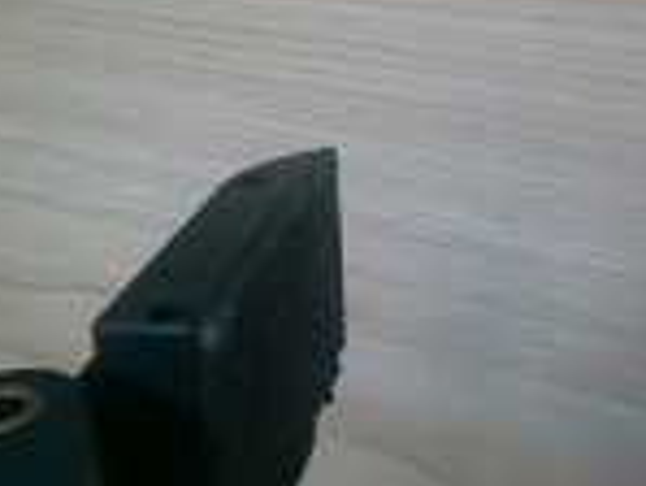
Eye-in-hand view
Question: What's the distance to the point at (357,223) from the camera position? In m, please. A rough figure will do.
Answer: 0.17

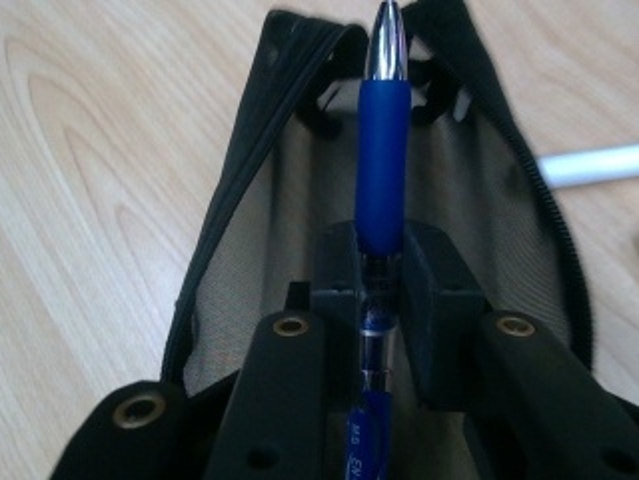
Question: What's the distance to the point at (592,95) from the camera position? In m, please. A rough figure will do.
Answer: 0.18

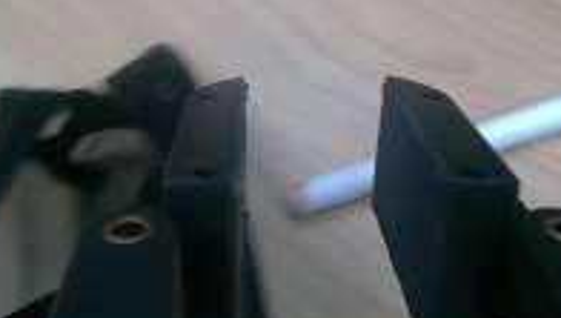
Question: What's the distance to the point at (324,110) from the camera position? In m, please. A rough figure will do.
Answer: 0.25

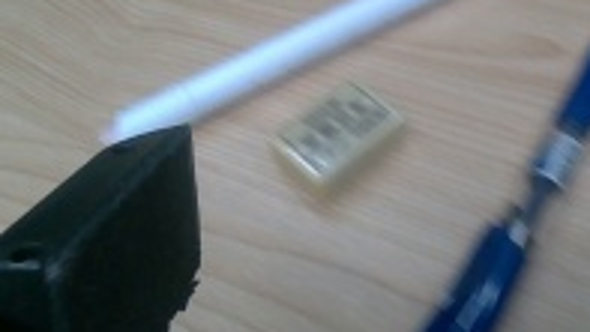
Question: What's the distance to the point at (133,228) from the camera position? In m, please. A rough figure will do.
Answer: 0.08

